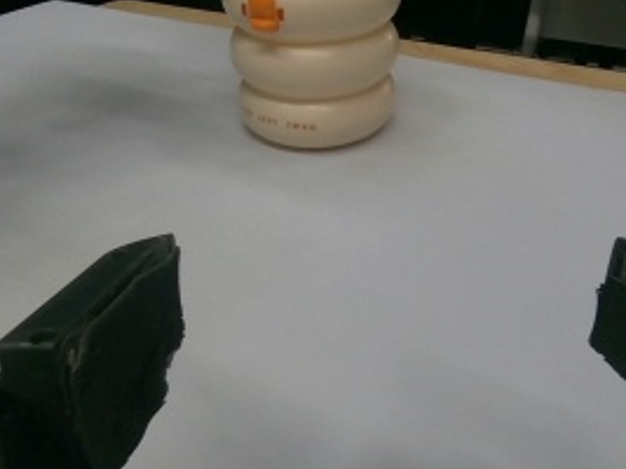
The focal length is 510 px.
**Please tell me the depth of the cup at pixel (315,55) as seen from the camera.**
10.8 inches.

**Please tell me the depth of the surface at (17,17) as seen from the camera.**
22.4 inches.

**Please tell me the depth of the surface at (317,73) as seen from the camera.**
11.0 inches.

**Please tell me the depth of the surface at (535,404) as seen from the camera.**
6.8 inches.

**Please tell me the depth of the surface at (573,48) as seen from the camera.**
61.1 inches.

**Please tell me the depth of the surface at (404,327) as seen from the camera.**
8.0 inches.

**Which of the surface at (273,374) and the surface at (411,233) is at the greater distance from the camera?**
The surface at (411,233).

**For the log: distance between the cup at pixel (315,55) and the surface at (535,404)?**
7.9 inches.

